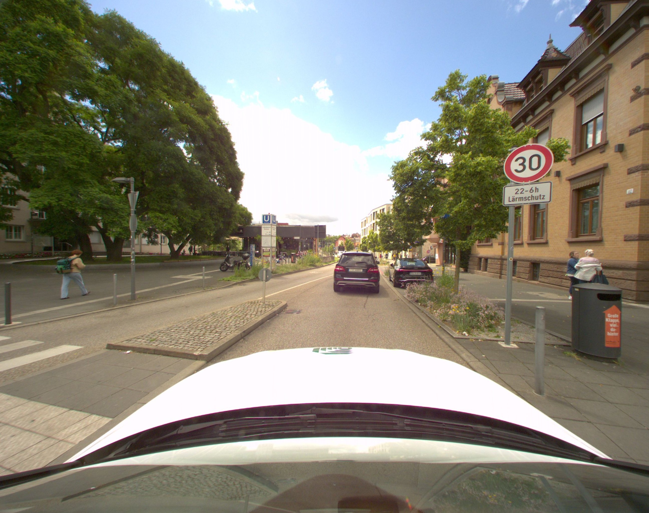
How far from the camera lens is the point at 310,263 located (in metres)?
24.9

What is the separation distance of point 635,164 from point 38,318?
1743 centimetres

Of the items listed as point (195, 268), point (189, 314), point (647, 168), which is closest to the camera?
point (189, 314)

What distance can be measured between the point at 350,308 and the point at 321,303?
45.5 inches

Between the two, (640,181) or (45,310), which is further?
(640,181)

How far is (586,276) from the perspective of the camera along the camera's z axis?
7.58m

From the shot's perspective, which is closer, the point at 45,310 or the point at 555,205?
the point at 45,310

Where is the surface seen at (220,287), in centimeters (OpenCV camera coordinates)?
(-489, 147, 1098)

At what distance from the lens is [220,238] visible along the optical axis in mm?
24118

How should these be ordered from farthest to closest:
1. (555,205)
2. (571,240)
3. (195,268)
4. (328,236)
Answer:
1. (328,236)
2. (195,268)
3. (555,205)
4. (571,240)

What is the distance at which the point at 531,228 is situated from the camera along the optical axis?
1283 cm

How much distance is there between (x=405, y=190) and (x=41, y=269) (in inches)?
787

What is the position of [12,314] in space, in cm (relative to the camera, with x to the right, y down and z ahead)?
(-714, 132, 548)

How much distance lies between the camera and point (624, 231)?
8039 millimetres

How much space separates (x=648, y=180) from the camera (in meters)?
7.56

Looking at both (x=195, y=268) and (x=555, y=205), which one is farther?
(x=195, y=268)

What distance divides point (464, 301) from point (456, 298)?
23 centimetres

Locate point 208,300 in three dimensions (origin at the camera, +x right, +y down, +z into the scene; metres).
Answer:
(-4.04, 1.51, 8.14)

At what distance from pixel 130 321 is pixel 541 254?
16.5 meters

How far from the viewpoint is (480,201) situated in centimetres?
596

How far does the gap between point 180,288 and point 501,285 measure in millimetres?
15003

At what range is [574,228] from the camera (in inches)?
399

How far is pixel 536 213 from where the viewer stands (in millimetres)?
12676
